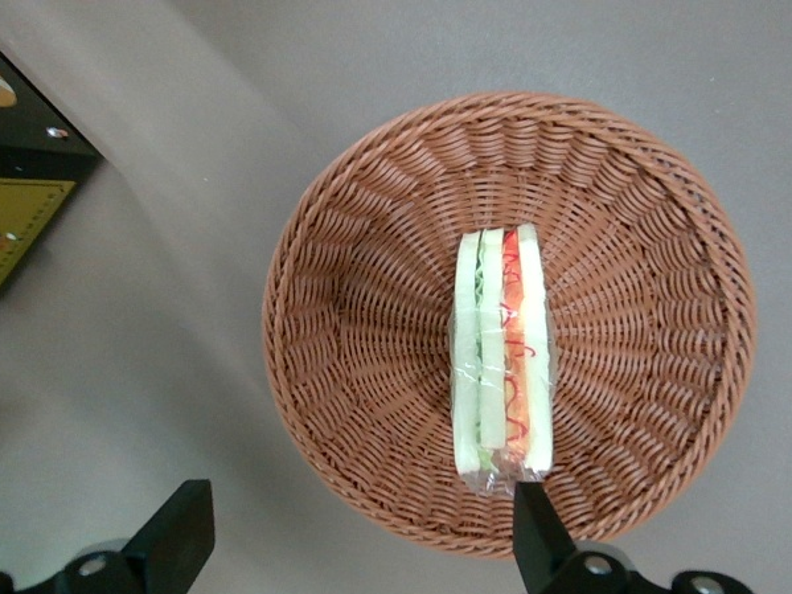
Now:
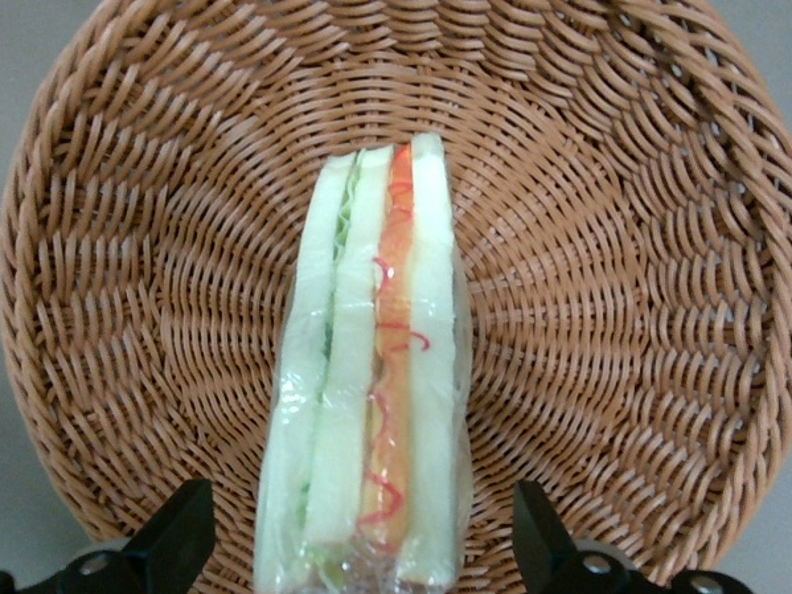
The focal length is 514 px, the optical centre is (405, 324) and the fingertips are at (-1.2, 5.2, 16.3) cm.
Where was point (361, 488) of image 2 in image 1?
[506, 424]
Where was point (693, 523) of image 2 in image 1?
[677, 459]
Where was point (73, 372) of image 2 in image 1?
[298, 359]
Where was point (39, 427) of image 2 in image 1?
[282, 393]
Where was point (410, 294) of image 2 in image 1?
[523, 326]
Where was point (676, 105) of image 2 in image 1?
[674, 216]
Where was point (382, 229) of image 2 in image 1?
[503, 285]
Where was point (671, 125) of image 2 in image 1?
[672, 225]
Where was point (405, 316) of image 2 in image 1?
[521, 338]
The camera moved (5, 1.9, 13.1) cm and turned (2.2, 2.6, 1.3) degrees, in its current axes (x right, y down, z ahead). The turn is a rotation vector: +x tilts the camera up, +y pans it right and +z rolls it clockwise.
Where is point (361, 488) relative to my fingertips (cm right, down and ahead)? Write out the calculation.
In image 1: (506, 424)
Lens distortion: small
With the camera's turn undone = (506, 424) rotated by (-2.2, -2.6, -1.3) degrees = (485, 442)
Parallax in x = 485 - 361 = 124 px
Pixels from centre = 485 - 405 = 80 px
Depth = (focal length * move right - pixels from centre * move ahead) / parallax = (514 * 5 - 80 * 13.1) / 124 = (2570 - 1048) / 124 = 1522 / 124 = 12.3 cm
Right of the camera = (x - centre x) * depth / focal length = (361 - 405) * 12.3 / 514 = -1.1 cm
Down from the camera = (y - centre y) * depth / focal length = (488 - 324) * 12.3 / 514 = 3.9 cm
Offset = (right, down, depth) - fingertips = (-1.1, 3.9, 12.3) - (-1.2, 5.2, 16.3) = (0.1, -1.3, -4.0) cm
Between the fingers? no
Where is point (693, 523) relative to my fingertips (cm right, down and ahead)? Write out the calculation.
In image 1: (677, 459)
Lens distortion: small
With the camera's turn undone = (677, 459) rotated by (-2.2, -2.6, -1.3) degrees = (654, 471)
Parallax in y = 471 - 523 = -52 px
Pixels from centre = 471 - 324 = 147 px
Depth = (focal length * move down - pixels from centre * move ahead) / parallax = (514 * 1.9 - 147 * 13.1) / (-52) = (976.6 - 1925.7) / (-52) = -949.1 / (-52) = 18.3 cm
Right of the camera = (x - centre x) * depth / focal length = (693 - 405) * 18.3 / 514 = 10.3 cm
Down from the camera = (y - centre y) * depth / focal length = (523 - 324) * 18.3 / 514 = 7.1 cm
Offset = (right, down, depth) - fingertips = (10.3, 7.1, 18.3) - (-1.2, 5.2, 16.3) = (11.5, 1.9, 2.0) cm
Between the fingers? no
